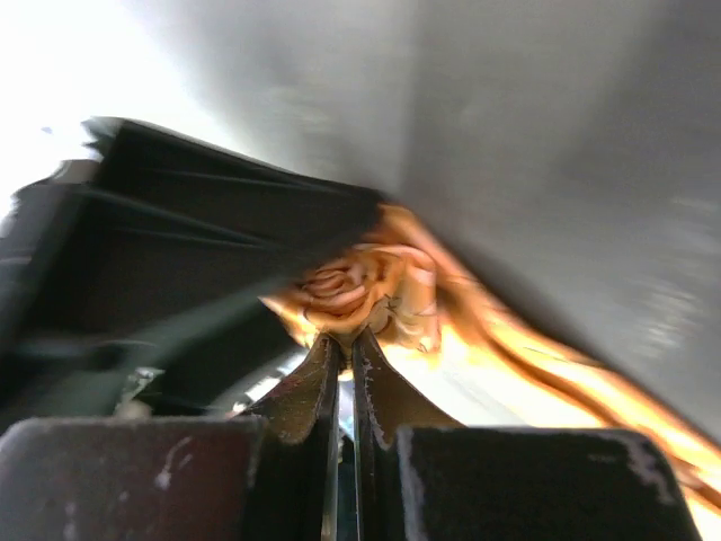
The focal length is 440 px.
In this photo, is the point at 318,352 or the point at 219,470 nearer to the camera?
the point at 219,470

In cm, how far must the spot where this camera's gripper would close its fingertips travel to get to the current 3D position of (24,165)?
84.5

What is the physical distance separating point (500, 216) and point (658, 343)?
0.138 feet

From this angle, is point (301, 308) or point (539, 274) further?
point (301, 308)

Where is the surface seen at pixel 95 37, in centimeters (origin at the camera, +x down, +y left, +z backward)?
(-13.9, 15.6, -25.7)

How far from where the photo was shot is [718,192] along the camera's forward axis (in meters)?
0.06

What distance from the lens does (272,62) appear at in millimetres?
129

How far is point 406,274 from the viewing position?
132mm

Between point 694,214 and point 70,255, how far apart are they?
13.0cm

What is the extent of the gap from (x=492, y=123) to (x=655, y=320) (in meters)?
0.05

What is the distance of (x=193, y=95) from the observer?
199 millimetres

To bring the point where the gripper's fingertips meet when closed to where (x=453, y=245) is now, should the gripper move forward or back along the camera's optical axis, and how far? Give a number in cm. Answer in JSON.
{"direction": "back", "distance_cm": 2.5}

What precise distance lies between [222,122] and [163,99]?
70mm

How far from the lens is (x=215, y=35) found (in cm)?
14.3

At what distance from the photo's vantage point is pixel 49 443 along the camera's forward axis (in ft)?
0.11

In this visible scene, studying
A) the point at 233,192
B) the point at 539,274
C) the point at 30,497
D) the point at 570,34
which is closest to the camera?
the point at 30,497

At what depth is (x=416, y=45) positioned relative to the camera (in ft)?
0.28

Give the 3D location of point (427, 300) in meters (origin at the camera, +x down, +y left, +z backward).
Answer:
(0.008, -0.020, -0.132)

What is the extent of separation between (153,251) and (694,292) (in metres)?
0.12

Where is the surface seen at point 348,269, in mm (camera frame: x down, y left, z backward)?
(-1, 4, -135)

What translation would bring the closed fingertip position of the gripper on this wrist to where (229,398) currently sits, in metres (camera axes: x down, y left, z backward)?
(0.024, 0.043, -0.007)

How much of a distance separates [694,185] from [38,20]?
455 millimetres

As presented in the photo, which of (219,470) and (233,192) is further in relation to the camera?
(233,192)

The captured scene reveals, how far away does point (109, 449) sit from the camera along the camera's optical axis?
3.2cm

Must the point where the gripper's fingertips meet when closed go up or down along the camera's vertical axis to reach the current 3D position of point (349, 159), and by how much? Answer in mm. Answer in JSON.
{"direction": "up", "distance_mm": 55}

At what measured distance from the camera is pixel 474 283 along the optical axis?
124mm

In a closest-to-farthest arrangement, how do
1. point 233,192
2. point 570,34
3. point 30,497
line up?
1. point 30,497
2. point 570,34
3. point 233,192
